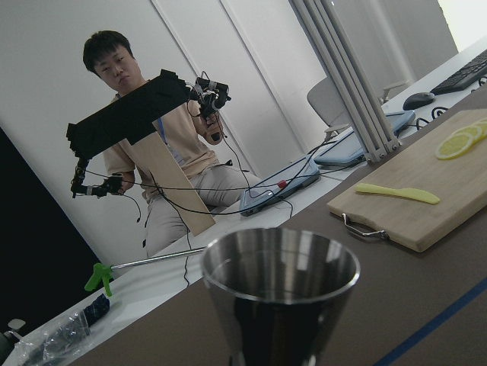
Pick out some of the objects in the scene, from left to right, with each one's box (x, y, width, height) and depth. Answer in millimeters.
1. clear plastic bag: [15, 311, 76, 55], 906 mm
2. green reacher grabber: [84, 247, 122, 50], 1168 mm
3. blue plastic case: [240, 155, 80, 62], 1181 mm
4. blue plastic case: [314, 111, 101, 55], 1124 mm
5. wooden cutting board: [327, 109, 160, 143], 471 mm
6. yellow plastic knife: [355, 183, 86, 21], 500 mm
7. black computer mouse: [403, 92, 32, 19], 1240 mm
8. black keyboard: [431, 50, 56, 45], 1200 mm
9. lemon slice: [435, 132, 39, 27], 554 mm
10. lemon slice: [452, 124, 31, 19], 551 mm

